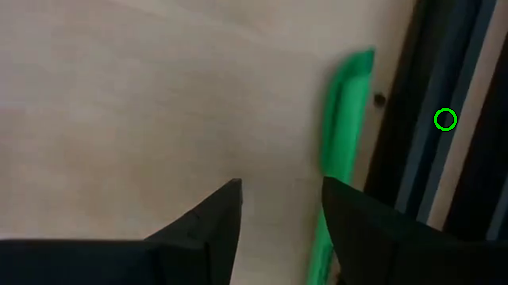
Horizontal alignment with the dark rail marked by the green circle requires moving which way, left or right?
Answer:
Right
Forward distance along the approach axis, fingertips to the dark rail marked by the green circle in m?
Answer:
0.005 m
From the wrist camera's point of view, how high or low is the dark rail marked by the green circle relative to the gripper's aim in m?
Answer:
0.028 m up
